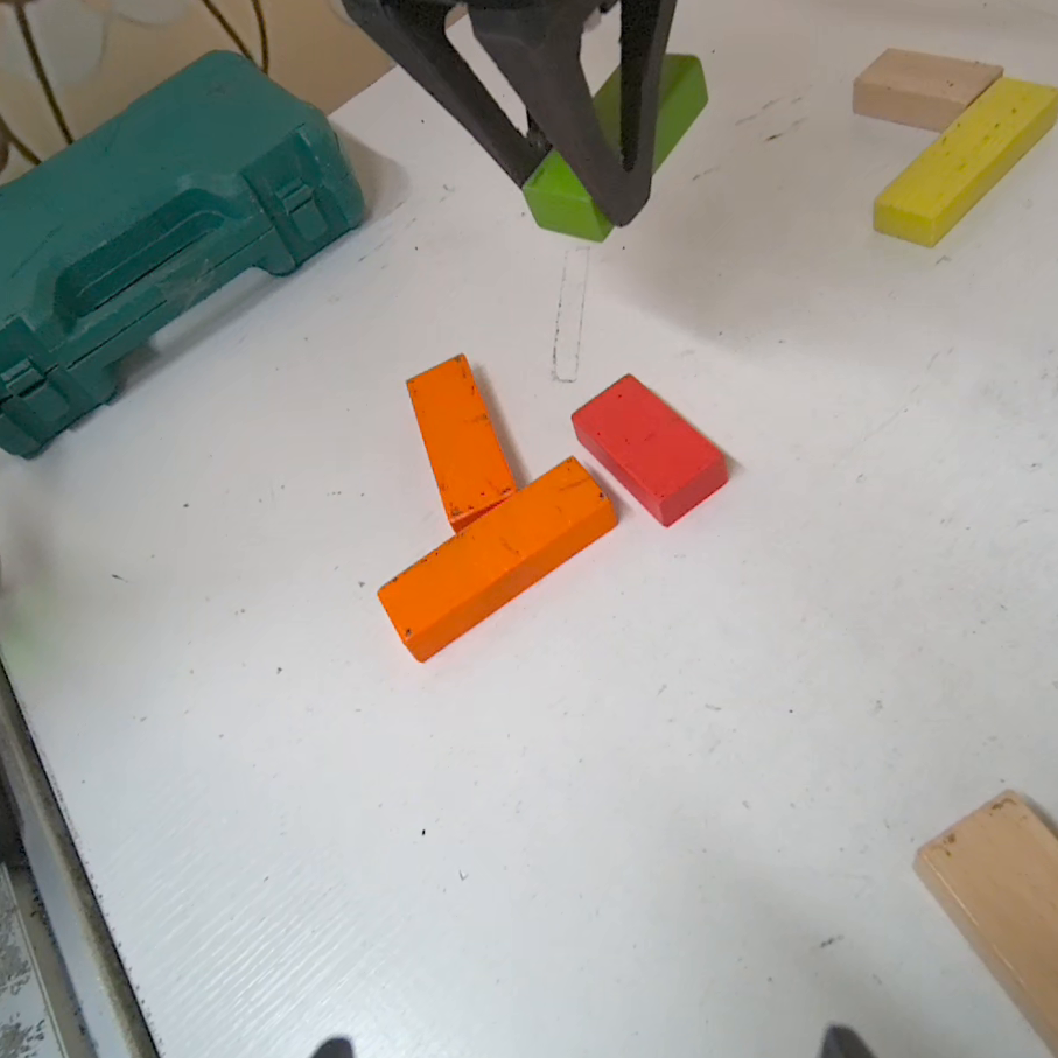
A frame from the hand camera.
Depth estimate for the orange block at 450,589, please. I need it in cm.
28.3 cm.
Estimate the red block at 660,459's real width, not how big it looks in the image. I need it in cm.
3.3 cm.
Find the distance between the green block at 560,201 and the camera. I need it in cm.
25.7 cm.
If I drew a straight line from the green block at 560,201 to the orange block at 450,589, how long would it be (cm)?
12.6 cm.
